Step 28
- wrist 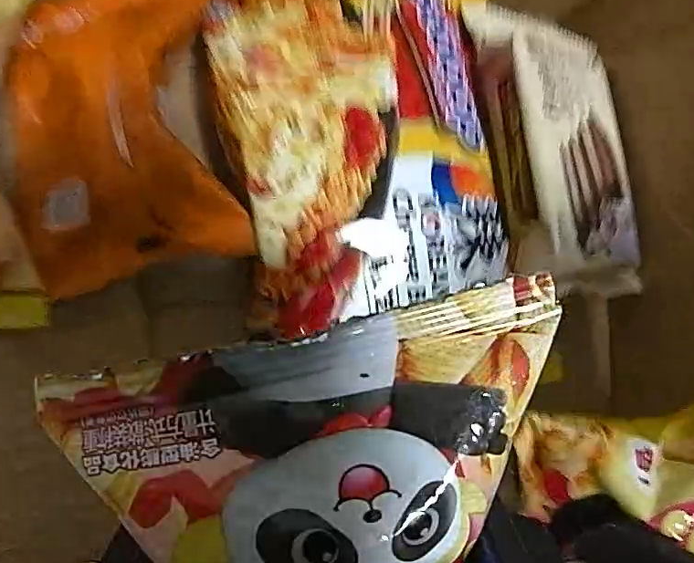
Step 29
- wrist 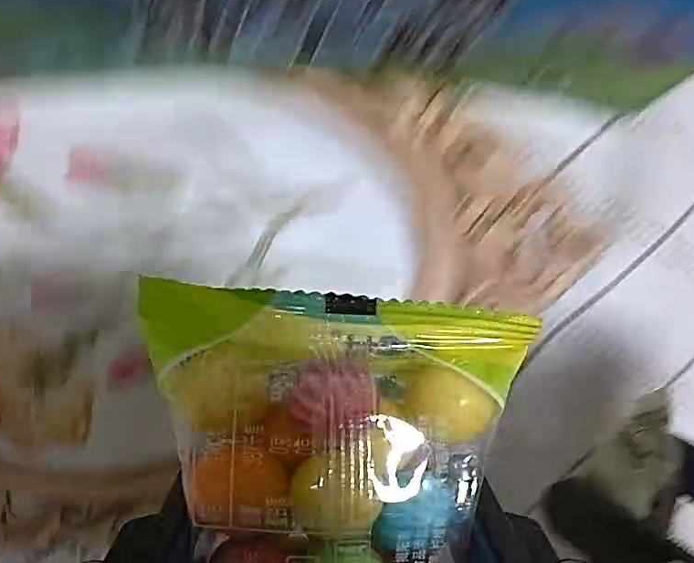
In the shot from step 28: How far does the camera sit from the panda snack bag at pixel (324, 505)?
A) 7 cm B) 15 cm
A
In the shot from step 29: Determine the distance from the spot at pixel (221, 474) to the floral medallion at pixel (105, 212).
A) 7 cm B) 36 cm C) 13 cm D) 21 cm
C
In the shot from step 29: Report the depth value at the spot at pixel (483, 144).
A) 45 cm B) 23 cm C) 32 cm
B
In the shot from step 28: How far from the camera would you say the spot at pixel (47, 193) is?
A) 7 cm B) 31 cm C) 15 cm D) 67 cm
C
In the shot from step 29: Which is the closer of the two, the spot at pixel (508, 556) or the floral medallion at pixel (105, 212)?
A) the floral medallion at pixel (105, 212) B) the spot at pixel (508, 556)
B
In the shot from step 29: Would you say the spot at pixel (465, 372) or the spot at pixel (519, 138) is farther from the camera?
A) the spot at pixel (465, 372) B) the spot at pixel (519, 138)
B
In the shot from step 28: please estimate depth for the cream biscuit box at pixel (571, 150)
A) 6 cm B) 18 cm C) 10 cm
B
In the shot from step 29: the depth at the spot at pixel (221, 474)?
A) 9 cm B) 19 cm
A
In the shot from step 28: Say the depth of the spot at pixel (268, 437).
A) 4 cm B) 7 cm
B
